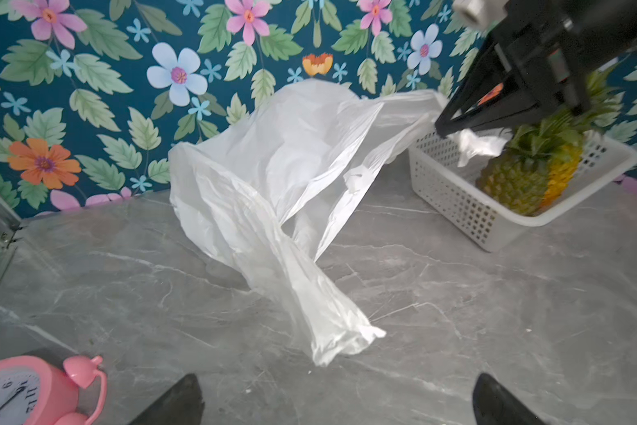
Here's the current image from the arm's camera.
Query: gripper too close to the pink alarm clock at pixel column 23, row 423. which way should it move sideways, left or right? Return JSON.
Result: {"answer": "right"}
Query: Getting the pink alarm clock at pixel column 23, row 423 to the white perforated basket at pixel column 443, row 182 means moving it which way on screen, right or left? Return JSON.
Result: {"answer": "right"}
Query: What horizontal direction, left or right, takes the pink alarm clock at pixel column 23, row 423 to the basket pineapple at pixel column 528, row 176 in this picture? Return JSON.
Result: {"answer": "right"}
Query: To reach the pink alarm clock at pixel column 23, row 423, which is stationary, would the white perforated basket at pixel column 443, row 182 move closer to the camera or farther from the camera? Return JSON.
Result: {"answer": "closer"}
